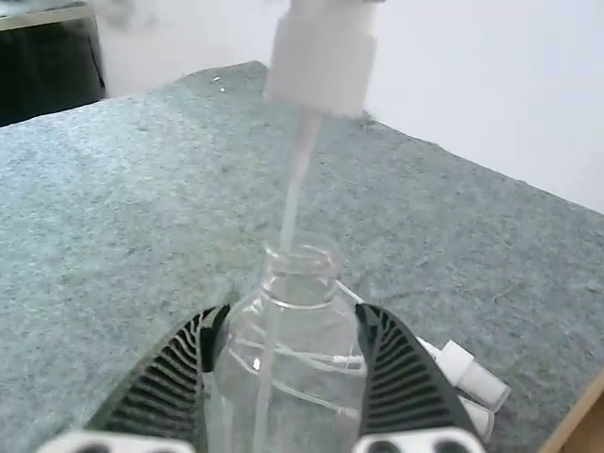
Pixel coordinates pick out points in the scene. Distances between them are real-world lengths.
Straight-line distance, the spot at (32, 109) to the spot at (541, 268): 1.40 m.
The difference in camera distance, the spot at (32, 109) minus the spot at (62, 300), is 0.93 m.
The vector from the spot at (377, 216) to the spot at (482, 345) has a length of 0.15 m.
Looking through the camera, the spot at (245, 218) is about 0.40 m away.
Taking depth into account, the spot at (245, 218) and the spot at (482, 92) are 0.32 m apart.
The depth of the spot at (377, 216) is 0.42 m.
Seen from the camera, the spot at (541, 268) lies at a depth of 0.38 m.
